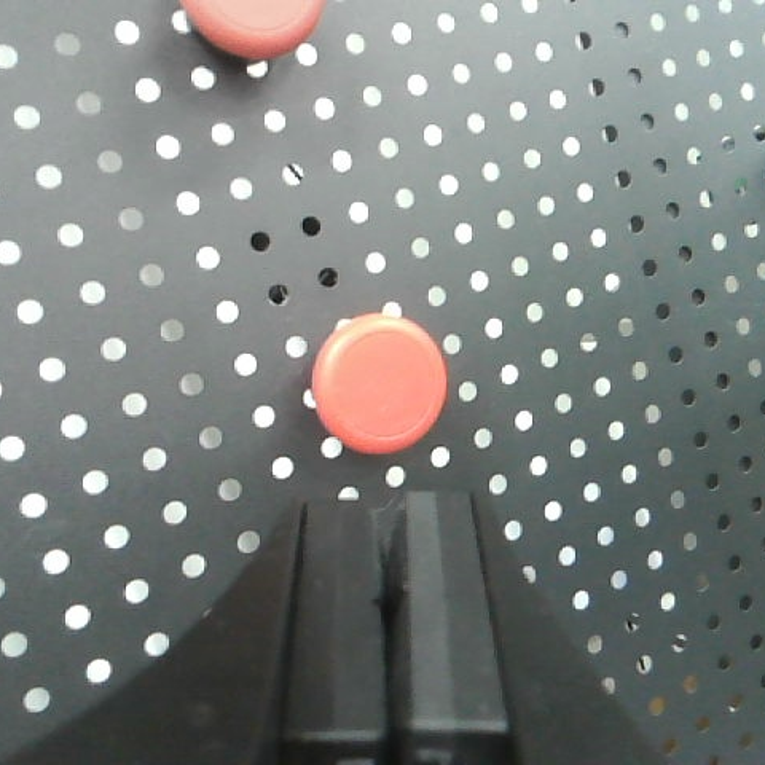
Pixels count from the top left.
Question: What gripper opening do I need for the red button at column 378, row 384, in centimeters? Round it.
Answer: 4 centimeters

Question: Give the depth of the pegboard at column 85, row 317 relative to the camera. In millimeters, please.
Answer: 215 millimeters

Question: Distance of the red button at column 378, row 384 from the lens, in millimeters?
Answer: 221 millimeters

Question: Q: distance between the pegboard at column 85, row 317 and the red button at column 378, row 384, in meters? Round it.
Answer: 0.08 meters

